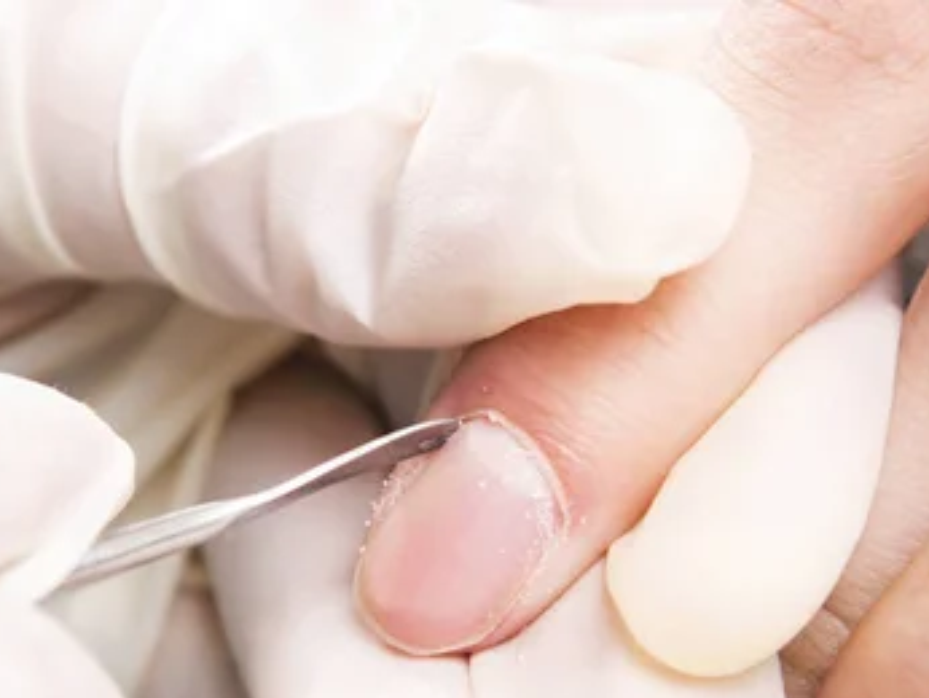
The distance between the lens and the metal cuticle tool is 5.2 inches.
